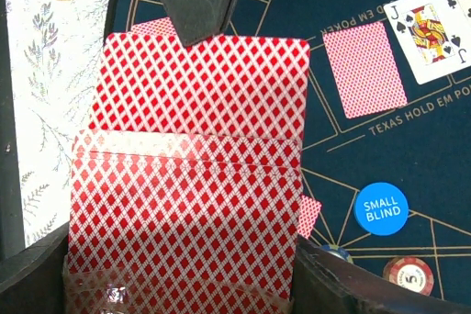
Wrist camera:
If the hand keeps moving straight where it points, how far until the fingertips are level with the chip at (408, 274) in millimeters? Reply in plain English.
Around 81 mm to go.
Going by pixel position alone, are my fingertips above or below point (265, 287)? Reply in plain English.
The fingertips appear above point (265, 287) in the 2D image.
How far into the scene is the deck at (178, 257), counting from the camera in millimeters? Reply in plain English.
108 mm, roughly.
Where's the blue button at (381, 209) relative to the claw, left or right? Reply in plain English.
Right, as far as I can tell.
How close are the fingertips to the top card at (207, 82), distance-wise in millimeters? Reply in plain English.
Around 58 mm to the top card at (207, 82).
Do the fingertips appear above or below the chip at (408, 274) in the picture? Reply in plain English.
The fingertips appear above the chip at (408, 274) in the picture.
